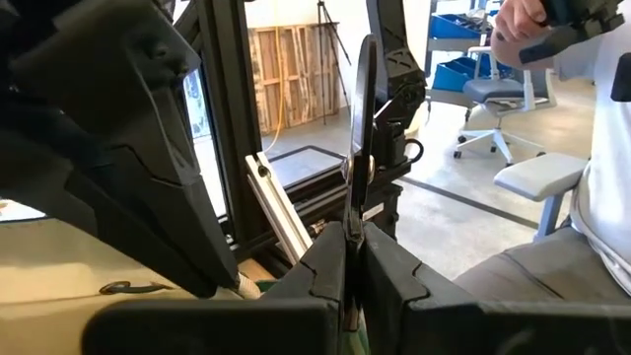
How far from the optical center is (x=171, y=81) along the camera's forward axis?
10.8 centimetres

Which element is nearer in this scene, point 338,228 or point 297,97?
point 338,228

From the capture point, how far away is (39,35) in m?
0.080

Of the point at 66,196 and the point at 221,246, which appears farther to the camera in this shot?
the point at 221,246

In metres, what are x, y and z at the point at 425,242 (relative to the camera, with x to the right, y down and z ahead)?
(0.555, 0.318, 1.652)

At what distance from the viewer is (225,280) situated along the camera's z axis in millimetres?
101

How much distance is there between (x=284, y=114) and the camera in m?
3.419

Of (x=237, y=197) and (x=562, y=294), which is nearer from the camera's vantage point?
(x=237, y=197)

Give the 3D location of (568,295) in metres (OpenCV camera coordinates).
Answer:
(0.358, 0.164, 0.451)

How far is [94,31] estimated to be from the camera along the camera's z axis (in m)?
0.067

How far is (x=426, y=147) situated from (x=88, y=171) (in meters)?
2.967

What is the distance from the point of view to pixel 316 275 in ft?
0.222

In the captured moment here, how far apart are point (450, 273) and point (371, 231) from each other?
1.518 m

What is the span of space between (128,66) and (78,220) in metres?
0.043

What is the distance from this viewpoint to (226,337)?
0.118 feet

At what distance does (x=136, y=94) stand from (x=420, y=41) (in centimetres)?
369.2

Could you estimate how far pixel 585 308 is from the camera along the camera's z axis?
0.035 metres
